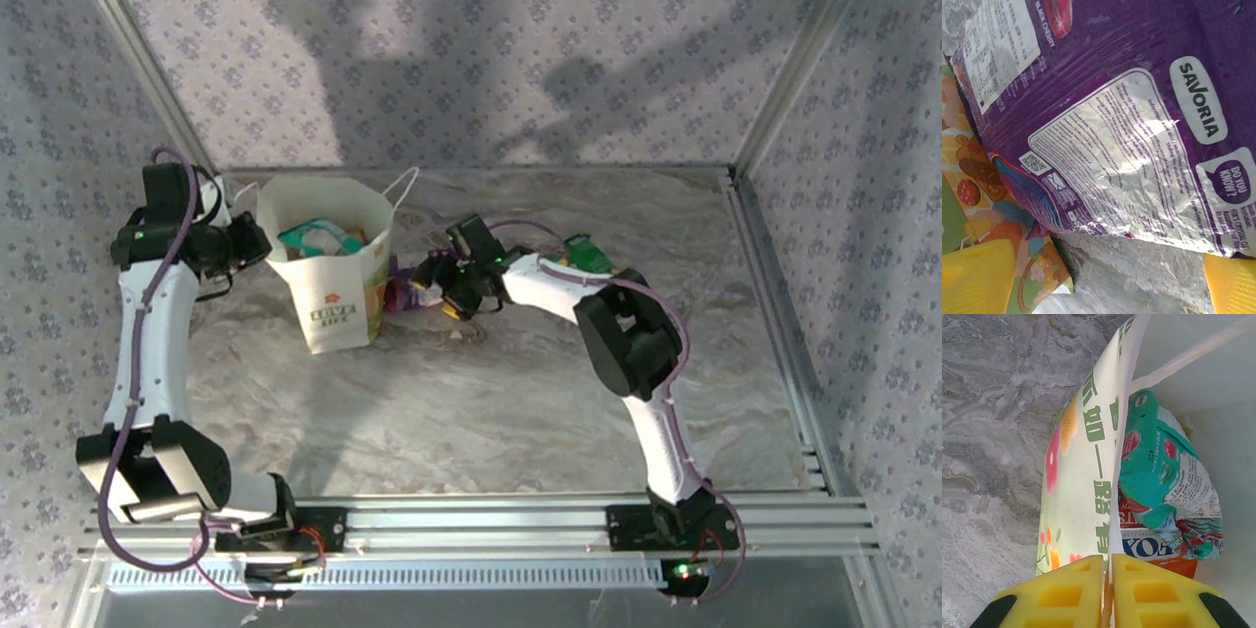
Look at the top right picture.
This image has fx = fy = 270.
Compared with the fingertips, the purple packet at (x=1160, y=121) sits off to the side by 13 mm to the right.
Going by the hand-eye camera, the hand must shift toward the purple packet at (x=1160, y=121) up.
